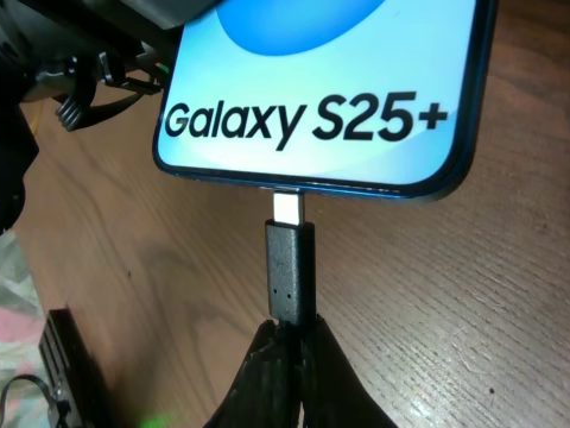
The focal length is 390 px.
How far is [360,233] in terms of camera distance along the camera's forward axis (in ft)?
0.712

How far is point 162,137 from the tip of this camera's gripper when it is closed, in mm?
63

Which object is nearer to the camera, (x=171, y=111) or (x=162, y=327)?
(x=171, y=111)

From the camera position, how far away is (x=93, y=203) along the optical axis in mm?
483

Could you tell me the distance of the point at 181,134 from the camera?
0.311ft

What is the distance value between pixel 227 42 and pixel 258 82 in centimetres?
1.5

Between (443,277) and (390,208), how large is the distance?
4.5 cm

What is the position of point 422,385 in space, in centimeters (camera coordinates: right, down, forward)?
(6.6, 8.3, 18.6)

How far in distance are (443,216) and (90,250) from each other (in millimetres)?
431

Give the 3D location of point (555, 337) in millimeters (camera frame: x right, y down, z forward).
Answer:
(107, 49, 152)

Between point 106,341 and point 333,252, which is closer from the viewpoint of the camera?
point 333,252

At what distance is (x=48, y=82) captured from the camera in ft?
0.452

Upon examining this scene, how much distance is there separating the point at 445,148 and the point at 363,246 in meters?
0.164

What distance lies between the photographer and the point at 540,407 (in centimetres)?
15.3

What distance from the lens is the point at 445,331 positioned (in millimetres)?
181

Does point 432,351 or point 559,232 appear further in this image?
point 432,351

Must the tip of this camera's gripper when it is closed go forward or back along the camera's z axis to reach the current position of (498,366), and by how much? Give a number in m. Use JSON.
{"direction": "forward", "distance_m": 0.069}

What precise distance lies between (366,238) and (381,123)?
0.159 metres

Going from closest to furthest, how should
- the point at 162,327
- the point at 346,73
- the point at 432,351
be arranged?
the point at 346,73 < the point at 432,351 < the point at 162,327

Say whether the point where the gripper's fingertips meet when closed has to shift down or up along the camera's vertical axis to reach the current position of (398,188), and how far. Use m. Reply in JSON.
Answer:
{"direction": "up", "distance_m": 0.038}

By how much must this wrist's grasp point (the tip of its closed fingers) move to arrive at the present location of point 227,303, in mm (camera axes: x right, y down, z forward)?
(-42, 33, 194)

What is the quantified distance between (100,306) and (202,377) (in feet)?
0.668

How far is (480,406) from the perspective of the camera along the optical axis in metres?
0.168

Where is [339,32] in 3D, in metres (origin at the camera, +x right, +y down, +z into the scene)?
(0.009, -0.032, 0.067)

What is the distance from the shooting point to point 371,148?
6.2cm

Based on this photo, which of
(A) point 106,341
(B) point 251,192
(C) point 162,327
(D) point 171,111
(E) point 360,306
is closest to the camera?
(D) point 171,111

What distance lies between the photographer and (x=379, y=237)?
20.9 centimetres
